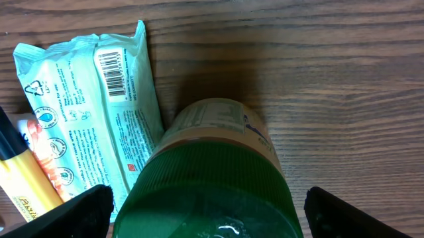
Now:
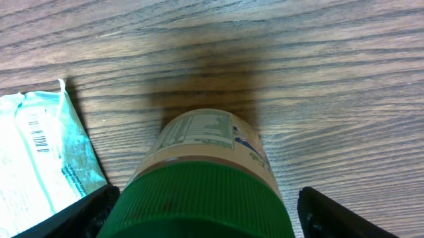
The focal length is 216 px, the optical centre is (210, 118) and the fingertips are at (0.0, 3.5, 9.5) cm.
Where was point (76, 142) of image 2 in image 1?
[146, 88]
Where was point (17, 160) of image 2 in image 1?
[90, 101]
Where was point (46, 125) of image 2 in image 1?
[125, 64]
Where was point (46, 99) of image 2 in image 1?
[122, 40]
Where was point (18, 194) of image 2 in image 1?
[87, 135]
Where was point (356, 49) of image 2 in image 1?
out of view
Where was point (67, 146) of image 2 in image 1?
[141, 89]
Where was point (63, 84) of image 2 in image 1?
[141, 26]
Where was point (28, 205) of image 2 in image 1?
[94, 148]
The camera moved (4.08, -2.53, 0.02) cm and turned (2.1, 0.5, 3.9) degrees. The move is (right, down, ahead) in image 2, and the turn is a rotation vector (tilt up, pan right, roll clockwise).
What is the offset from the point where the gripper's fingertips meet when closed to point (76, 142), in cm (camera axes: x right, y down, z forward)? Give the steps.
In image 1: (146, 88)
Lens distortion: small
Without the rotation = (146, 88) rotated by (-2.1, -0.5, -3.9) degrees = (143, 100)
Shift in x = 143 − 76 = 67 px
Pixels from centre = 143 − 210 = -67 px
Depth = (focal length × move right − pixels from centre × move ahead) / shift = (216 × 4.08 − (-67) × 0.02) / 67 = (881.28 − (-1.34)) / 67 = 882.62 / 67 = 13.2 cm
Right of the camera = (x − centre x) × depth / focal length = (76 − 210) × 13.2 / 216 = -8.2 cm
Down from the camera = (y − centre y) × depth / focal length = (142 − 118) × 13.2 / 216 = 1.5 cm
Offset = (right, down, depth) − fingertips = (-8.2, 1.5, 13.2) − (0.0, 3.5, 9.5) = (-8.2, -2.0, 3.7) cm
Is that point where the fingertips would close? no
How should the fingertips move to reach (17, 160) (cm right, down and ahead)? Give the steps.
In image 1: (90, 101)
Lens distortion: small
Without the rotation = (90, 101) rotated by (-2.1, -0.5, -3.9) degrees = (87, 117)
Shift in x = 87 − 17 = 70 px
Pixels from centre = 87 − 210 = -123 px
Depth = (focal length × move right − pixels from centre × move ahead) / shift = (216 × 4.08 − (-123) × 0.02) / 70 = (881.28 − (-2.46)) / 70 = 883.74 / 70 = 12.6 cm
Right of the camera ≈ -11.4 cm
Down from the camera ≈ 2.5 cm
Offset = (right, down, depth) − fingertips = (-11.4, 2.5, 12.6) − (0.0, 3.5, 9.5) = (-11.4, -1.0, 3.1) cm
Is that point where the fingertips would close? no
